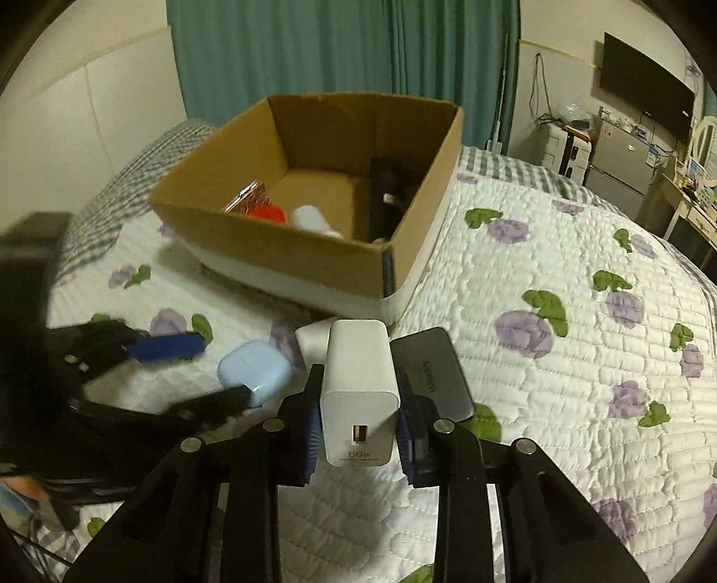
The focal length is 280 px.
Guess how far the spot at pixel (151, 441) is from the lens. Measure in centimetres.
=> Approximately 8.4 cm.
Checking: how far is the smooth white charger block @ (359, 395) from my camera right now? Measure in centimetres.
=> 8.8 cm, roughly.
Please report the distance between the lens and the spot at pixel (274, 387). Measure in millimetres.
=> It's roughly 174 mm from the lens.
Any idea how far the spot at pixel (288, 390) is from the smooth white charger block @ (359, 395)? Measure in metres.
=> 0.111 m or so.
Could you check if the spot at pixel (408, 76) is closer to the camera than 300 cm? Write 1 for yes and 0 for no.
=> 1
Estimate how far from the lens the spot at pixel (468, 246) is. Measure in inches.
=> About 9.5 in.
